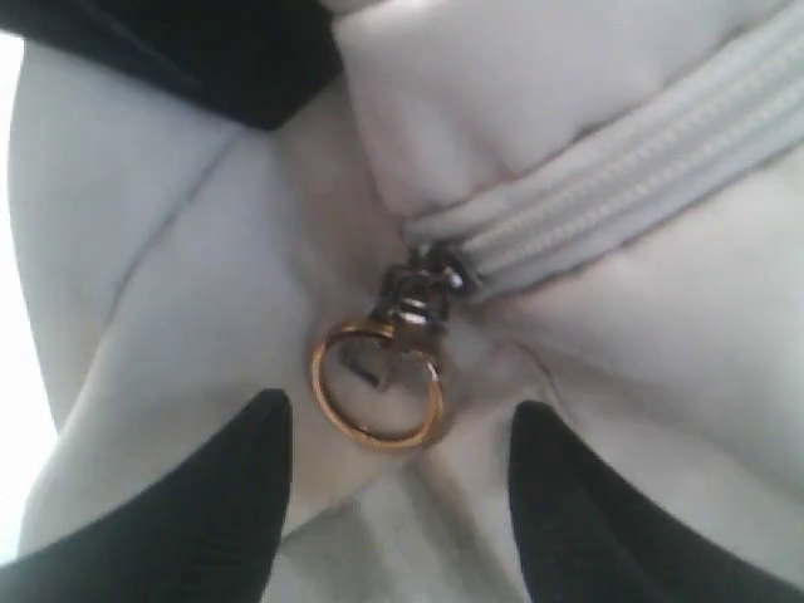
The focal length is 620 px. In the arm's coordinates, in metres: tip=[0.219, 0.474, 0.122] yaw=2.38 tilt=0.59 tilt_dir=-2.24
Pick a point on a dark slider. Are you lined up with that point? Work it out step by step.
Dark slider: at (421, 295)
Where the gripper would land: (397, 440)
Gap right in the image ≈ 0.005 m
Gap up in the image ≈ 0.024 m
Image right, in the arm's axes = (cos(yaw), sin(yaw)) = (cos(2.38), sin(2.38)) = (-0.724, 0.690)
Image up, in the arm's axes = (-sin(yaw), cos(yaw)) = (-0.690, -0.724)
Move = gap right * image right + gap up * image up = 0.005 * (-0.724, 0.690) + 0.024 * (-0.690, -0.724) = (-0.020, -0.014) m
Goal = tip + move = (0.219, 0.474) + (-0.020, -0.014) = (0.199, 0.460) m
Distance to move = sqrt((-0.020)^2 + (-0.014)^2) = 0.024 m
Lined up (within 0.02 m)? 0.024 >= 0.02, so no
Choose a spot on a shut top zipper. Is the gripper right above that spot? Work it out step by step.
Shut top zipper: at (628, 189)
Where the gripper would land: (397, 440)
Gap right in the image ≈ 0.035 m
Gap up in the image ≈ 0.037 m
Image right, in the arm's axes = (cos(yaw), sin(yaw)) = (cos(2.38), sin(2.38)) = (-0.724, 0.690)
Image up, in the arm's axes = (-sin(yaw), cos(yaw)) = (-0.690, -0.724)
Move = gap right * image right + gap up * image up = 0.035 * (-0.724, 0.690) + 0.037 * (-0.690, -0.724) = (-0.051, -0.003) m
Goal = tip + move = (0.219, 0.474) + (-0.051, -0.003) = (0.168, 0.471) m
Distance to move = sqrt((-0.051)^2 + (-0.003)^2) = 0.051 m
Lined up (within 0.02 m)? 0.051 >= 0.02, so no
